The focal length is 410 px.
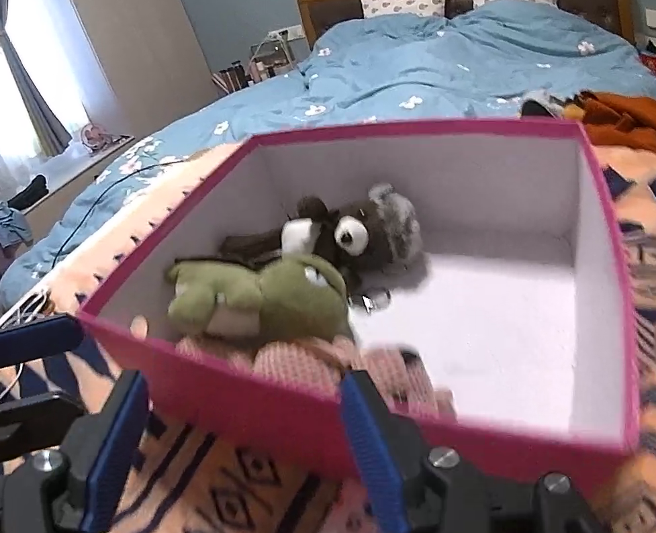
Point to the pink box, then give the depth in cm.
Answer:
(489, 448), 12.2 cm

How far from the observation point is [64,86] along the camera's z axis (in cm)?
202.3

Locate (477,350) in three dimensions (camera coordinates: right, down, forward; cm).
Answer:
(10.1, 5.4, 25.9)

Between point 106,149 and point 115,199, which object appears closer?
point 115,199

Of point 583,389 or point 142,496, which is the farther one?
point 142,496

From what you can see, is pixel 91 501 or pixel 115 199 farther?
pixel 115 199

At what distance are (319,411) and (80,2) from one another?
2.664 m

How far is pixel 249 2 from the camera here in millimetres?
2175

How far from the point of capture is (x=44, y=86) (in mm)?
1909

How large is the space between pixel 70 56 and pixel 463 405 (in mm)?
2751

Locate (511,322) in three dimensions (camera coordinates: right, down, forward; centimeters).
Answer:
(13.0, 3.7, 26.8)

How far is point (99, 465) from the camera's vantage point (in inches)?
2.68

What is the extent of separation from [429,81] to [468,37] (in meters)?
0.531

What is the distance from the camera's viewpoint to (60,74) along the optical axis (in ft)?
6.479

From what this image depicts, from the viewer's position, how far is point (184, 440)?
0.841ft

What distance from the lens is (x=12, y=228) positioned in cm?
165.6

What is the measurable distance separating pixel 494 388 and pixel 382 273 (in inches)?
5.38

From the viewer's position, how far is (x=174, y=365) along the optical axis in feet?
0.611
